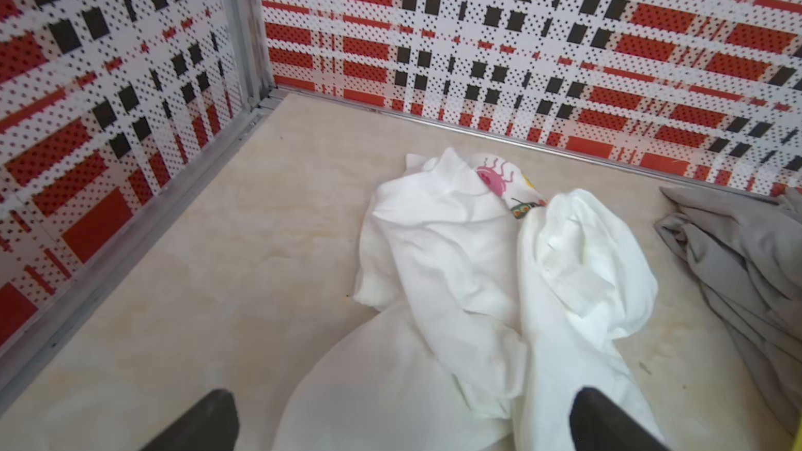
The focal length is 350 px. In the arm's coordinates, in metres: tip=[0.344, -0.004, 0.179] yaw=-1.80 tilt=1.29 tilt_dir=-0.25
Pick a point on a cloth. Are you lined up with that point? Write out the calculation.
Cloth: pixel (435, 378)
Going straight down, the gripper lands: below the image
Error right in the image ~ 0.040 m
Error up in the image ~ 0.072 m
Image right, in the arm's axes = (cos(yaw), sin(yaw)) = (cos(-1.80), sin(-1.80)) = (-0.227, -0.974)
Image up, in the arm's axes = (-sin(yaw), cos(yaw)) = (0.974, -0.227)
Move = error right * image right + error up * image up = 0.040 * (-0.227, -0.974) + 0.072 * (0.974, -0.227) = (0.061, -0.055) m
Goal = tip + move = (0.344, -0.004) + (0.061, -0.055) = (0.405, -0.059) m
Length of the move = sqrt(0.061**2 + (-0.055)**2) = 0.082 m
Lined up (within 0.02 m)? 0.082 >= 0.02, so no
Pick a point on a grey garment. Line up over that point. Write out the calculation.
Grey garment: pixel (769, 258)
Going straight down, the gripper lands: below the image
Error right in the image ~ 0.358 m
Error up in the image ~ 0.174 m
Image right, in the arm's axes = (cos(yaw), sin(yaw)) = (cos(-1.80), sin(-1.80)) = (-0.227, -0.974)
Image up, in the arm's axes = (-sin(yaw), cos(yaw)) = (0.974, -0.227)
Move = error right * image right + error up * image up = 0.358 * (-0.227, -0.974) + 0.174 * (0.974, -0.227) = (0.088, -0.388) m
Goal = tip + move = (0.344, -0.004) + (0.088, -0.388) = (0.432, -0.392) m
Length of the move = sqrt(0.088**2 + (-0.388)**2) = 0.398 m
Lined up before moving (within 0.02 m)? 0.398 >= 0.02, so no
